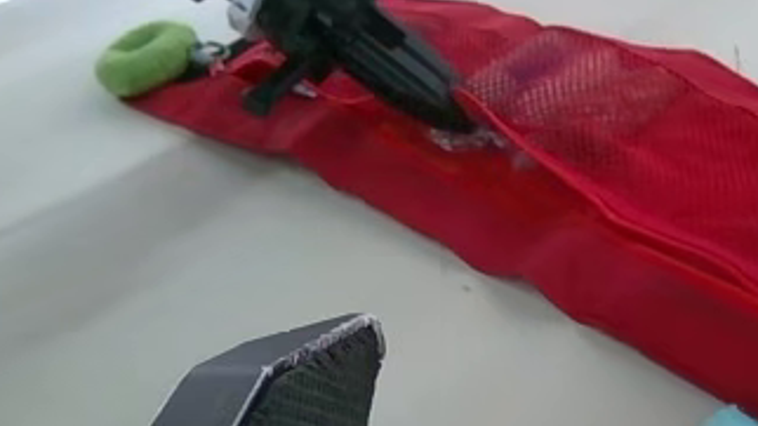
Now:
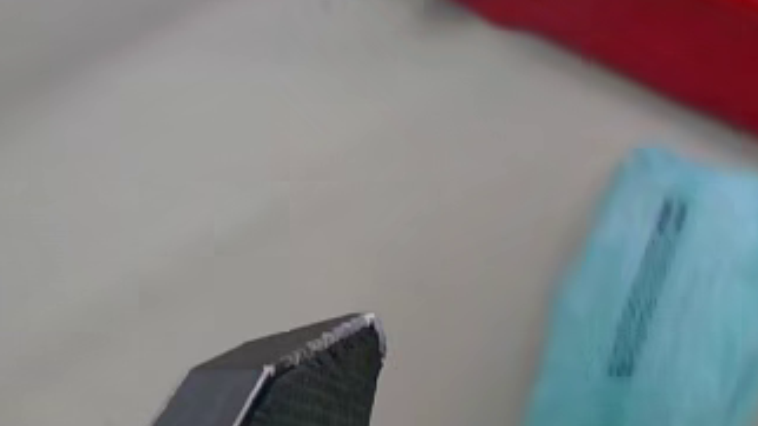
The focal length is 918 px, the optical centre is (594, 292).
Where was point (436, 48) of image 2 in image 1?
[546, 331]
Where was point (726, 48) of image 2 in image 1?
out of view
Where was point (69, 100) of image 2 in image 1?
hidden
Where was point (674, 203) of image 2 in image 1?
out of view
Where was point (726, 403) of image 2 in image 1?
out of view
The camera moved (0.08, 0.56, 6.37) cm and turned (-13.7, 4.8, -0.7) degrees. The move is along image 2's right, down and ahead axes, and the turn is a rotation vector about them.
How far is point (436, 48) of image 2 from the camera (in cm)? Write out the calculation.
Match in image 1: (546, 331)
Lens distortion: small
Without the rotation = (546, 331) rotated by (13.7, -4.8, 0.7) degrees = (467, 107)
Disparity in y = 107 - 48 = 59 px
Pixels from centre = 107 - 292 = -185 px
Depth = (focal length * move down - pixels from centre * move ahead) / disparity = (918 * 0.56 - (-185) * 6.37) / 59 = (514.08 - (-1178.45)) / 59 = 1692.53 / 59 = 28.7 cm
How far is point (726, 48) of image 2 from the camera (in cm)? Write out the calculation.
Match in image 1: out of view, so can't triangulate
Estimated depth ≈ 26.3 cm
